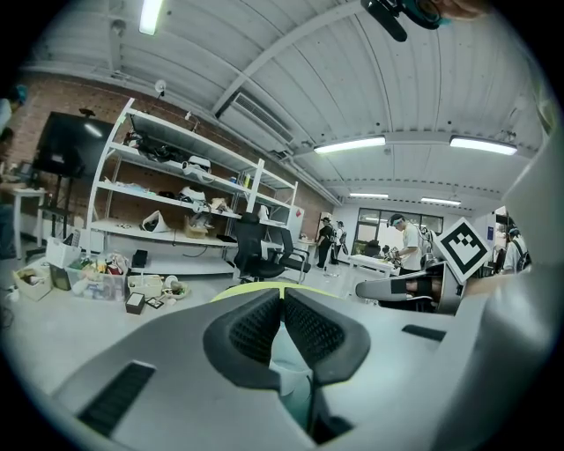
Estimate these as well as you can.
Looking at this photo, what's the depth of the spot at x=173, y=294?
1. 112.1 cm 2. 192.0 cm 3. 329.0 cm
1. 112.1 cm

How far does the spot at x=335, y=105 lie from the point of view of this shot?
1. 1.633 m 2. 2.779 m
1. 1.633 m

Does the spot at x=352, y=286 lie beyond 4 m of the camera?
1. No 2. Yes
1. No

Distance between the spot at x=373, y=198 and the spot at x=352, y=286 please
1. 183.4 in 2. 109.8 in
1. 183.4 in

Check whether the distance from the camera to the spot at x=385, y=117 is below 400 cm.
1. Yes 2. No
1. Yes

